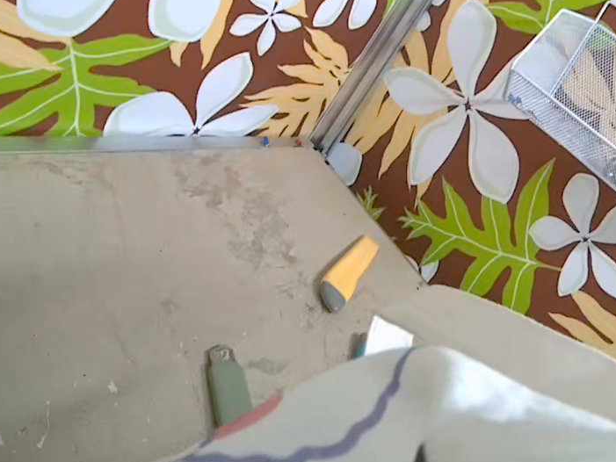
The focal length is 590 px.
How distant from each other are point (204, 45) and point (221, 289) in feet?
0.839

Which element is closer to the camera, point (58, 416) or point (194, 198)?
point (58, 416)

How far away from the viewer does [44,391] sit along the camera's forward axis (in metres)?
0.452

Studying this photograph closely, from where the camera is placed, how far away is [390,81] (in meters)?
0.868

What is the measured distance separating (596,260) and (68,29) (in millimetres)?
608

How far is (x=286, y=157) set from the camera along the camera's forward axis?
815mm

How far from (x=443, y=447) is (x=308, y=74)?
75.8cm

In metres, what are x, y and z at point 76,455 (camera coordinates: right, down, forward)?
(-0.133, 0.125, 0.433)

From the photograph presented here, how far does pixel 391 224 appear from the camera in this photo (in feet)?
2.949

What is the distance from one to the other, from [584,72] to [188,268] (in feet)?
1.599

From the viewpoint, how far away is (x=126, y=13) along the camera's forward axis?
59.1cm

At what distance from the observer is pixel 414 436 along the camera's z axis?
130mm

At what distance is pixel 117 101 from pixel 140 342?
0.873 feet

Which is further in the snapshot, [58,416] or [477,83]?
[477,83]

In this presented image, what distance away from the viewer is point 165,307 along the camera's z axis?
21.40 inches

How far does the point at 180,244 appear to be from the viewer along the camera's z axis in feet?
1.982

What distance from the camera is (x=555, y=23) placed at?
65.8 cm

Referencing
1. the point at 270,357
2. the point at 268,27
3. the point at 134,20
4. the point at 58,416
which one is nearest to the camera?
the point at 58,416

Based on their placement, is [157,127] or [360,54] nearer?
[157,127]

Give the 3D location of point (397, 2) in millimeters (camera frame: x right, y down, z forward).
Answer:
(125, -304, 805)

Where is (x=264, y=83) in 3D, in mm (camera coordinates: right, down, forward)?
(-50, -180, 778)

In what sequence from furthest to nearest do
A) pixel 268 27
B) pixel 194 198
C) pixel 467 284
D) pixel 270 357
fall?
pixel 467 284 > pixel 268 27 > pixel 194 198 > pixel 270 357

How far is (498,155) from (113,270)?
0.474 m
